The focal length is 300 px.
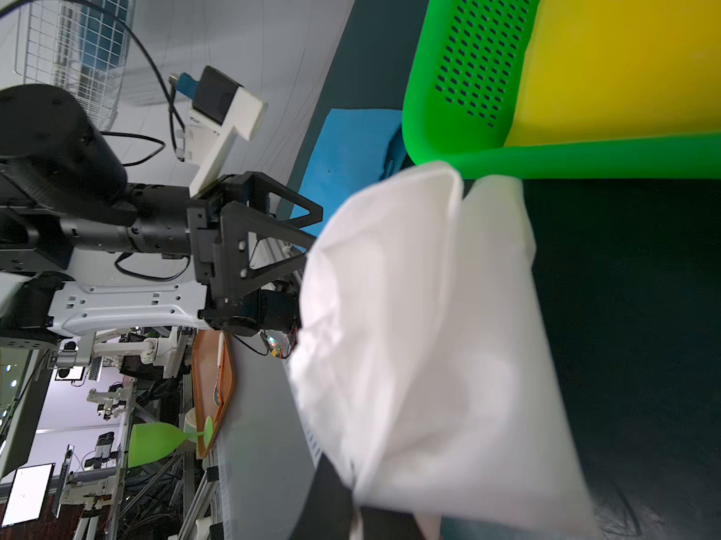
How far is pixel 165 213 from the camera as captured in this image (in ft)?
0.77

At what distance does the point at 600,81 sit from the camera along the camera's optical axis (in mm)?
220

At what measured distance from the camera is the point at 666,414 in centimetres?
18.0

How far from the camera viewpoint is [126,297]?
0.38 meters

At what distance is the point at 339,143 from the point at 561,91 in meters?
0.30

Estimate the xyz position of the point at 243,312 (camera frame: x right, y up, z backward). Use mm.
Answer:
(-169, -57, -428)

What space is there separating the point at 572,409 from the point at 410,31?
455 millimetres

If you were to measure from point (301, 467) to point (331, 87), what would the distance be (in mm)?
613

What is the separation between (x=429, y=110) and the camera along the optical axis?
0.788 feet

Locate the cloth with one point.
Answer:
[417, 326]

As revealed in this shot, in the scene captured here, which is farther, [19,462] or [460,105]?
[19,462]

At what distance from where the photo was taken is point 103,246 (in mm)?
238

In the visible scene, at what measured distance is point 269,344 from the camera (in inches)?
21.14

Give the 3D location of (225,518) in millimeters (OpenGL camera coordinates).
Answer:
(-261, -447, -574)

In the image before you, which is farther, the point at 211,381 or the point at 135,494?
the point at 211,381

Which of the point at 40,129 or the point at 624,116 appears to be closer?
the point at 40,129

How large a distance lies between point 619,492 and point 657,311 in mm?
101

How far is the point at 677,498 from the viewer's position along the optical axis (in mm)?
172
